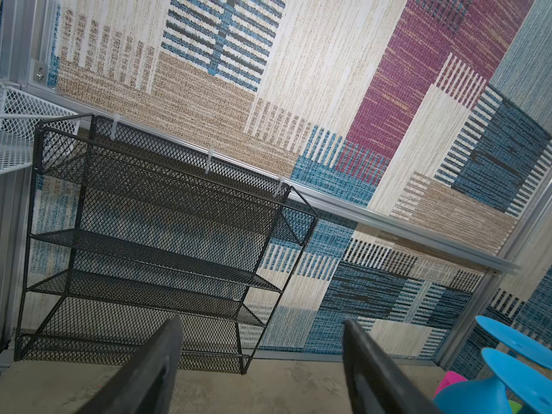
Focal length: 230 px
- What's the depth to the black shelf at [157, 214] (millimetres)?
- approx. 413 millimetres
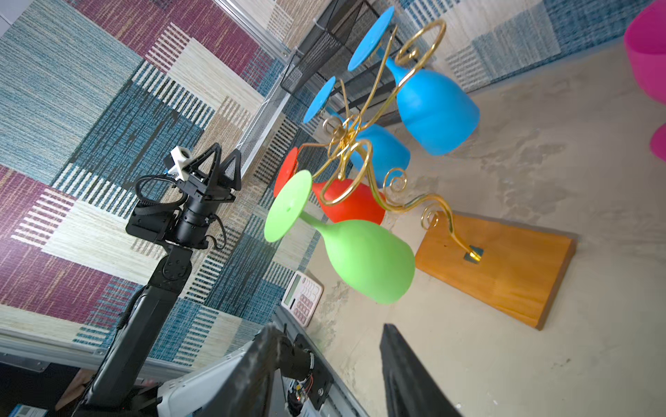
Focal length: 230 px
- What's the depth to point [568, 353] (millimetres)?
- approx. 278 millimetres
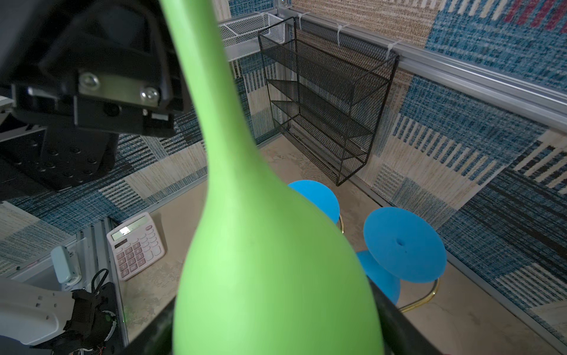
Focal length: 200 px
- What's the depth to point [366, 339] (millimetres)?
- approx. 57 millimetres
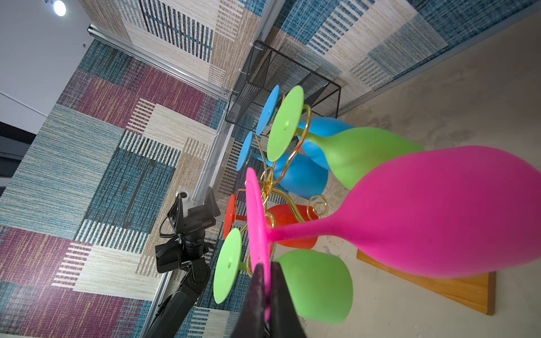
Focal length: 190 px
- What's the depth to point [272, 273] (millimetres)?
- approx. 84 millimetres
